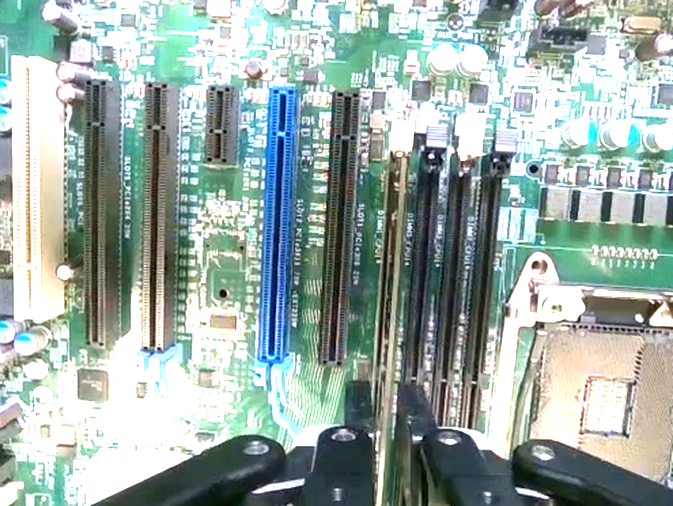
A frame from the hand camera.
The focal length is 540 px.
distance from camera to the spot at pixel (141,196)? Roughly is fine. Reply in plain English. Roughly 183 millimeters.
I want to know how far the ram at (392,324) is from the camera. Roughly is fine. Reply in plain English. Looks like 179 millimeters.
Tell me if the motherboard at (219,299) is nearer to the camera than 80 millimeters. Nope
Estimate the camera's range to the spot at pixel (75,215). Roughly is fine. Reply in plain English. Its depth is about 185 millimeters.
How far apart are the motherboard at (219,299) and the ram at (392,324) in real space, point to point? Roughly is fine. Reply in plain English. My estimate is 60 millimeters.
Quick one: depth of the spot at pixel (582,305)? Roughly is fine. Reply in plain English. Roughly 177 millimeters.
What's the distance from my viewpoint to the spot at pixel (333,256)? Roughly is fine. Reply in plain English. Maybe 177 millimeters.
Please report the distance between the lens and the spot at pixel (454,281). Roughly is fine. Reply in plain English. Close to 178 millimeters.
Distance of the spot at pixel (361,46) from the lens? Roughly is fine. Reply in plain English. Close to 174 millimeters.
